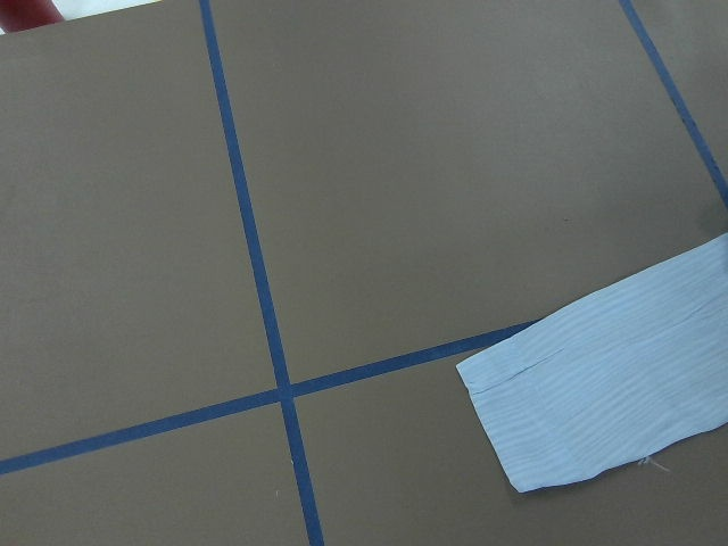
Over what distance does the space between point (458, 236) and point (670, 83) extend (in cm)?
25.5

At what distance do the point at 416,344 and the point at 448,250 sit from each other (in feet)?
0.27

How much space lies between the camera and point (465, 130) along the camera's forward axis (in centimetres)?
47.4

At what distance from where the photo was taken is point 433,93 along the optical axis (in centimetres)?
48.6

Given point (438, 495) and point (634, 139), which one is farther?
point (634, 139)

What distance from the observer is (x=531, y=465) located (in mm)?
385

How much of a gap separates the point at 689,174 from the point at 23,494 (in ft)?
1.94

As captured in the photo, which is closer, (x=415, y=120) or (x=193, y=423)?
(x=193, y=423)

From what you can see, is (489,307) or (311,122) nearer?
(489,307)

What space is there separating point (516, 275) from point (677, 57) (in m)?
0.28

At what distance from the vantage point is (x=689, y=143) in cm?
46.8

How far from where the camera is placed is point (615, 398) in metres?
0.40

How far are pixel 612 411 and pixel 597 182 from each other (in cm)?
19.3

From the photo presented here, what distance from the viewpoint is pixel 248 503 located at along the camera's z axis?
0.38 metres

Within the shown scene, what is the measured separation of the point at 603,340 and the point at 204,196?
348mm

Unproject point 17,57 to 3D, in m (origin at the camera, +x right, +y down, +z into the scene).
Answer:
(-0.331, -0.209, 0.501)

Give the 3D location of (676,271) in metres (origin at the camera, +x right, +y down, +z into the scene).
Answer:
(0.254, -0.004, 0.431)

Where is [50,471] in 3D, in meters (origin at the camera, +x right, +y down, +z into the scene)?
(-0.231, 0.144, 0.387)

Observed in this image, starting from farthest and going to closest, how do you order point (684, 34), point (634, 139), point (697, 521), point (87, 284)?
point (684, 34) → point (634, 139) → point (87, 284) → point (697, 521)

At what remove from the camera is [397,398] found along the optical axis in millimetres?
402

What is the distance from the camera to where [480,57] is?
49.8cm

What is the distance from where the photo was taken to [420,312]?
423 mm

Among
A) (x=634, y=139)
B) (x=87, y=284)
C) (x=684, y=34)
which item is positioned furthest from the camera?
(x=684, y=34)
